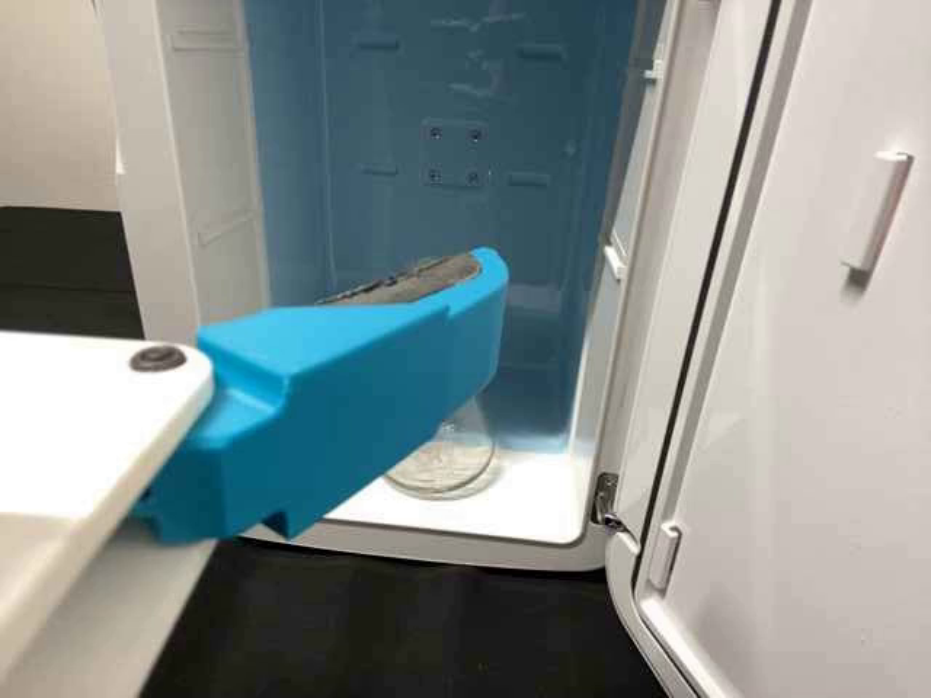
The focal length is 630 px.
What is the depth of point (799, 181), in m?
0.214
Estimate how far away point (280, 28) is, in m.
0.376
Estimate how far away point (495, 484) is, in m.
0.404
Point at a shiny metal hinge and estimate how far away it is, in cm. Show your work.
Location: (602, 515)
Edges: (608, 473), (608, 528)
Size in the image = 528 - 473 = 55 px
True size ~ 2.9 cm
Depth = focal length * true size / size in the image = 630 * 2.9 / 55 = 33.2 cm
